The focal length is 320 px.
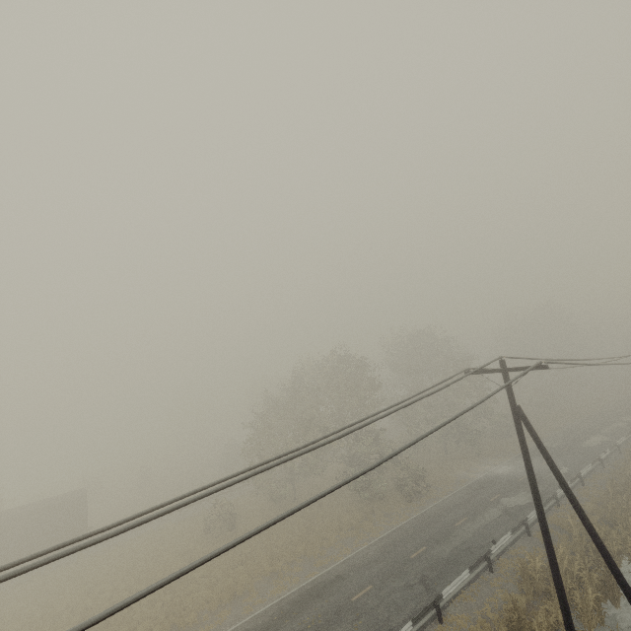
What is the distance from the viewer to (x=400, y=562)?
20.2m

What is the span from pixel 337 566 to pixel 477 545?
934 centimetres

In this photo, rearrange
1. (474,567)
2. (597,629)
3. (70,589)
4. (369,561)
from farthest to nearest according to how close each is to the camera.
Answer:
(70,589) → (369,561) → (474,567) → (597,629)

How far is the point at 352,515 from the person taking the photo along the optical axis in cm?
2809

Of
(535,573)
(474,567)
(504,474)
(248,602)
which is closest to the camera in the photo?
(535,573)

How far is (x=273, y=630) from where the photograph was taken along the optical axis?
1648 cm

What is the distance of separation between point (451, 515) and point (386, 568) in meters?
8.19

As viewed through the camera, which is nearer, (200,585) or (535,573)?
(535,573)

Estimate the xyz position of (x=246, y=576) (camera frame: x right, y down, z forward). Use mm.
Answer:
(-4683, 17823, 21562)

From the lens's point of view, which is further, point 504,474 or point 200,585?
point 504,474

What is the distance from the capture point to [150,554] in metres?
27.3

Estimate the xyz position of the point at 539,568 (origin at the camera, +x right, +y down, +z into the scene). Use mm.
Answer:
(11742, 13238, 16516)

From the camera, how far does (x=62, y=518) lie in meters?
29.4

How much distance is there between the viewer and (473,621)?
50.2ft

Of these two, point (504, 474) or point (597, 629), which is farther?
point (504, 474)

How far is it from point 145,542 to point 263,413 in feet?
51.1

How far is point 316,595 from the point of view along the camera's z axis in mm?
18531
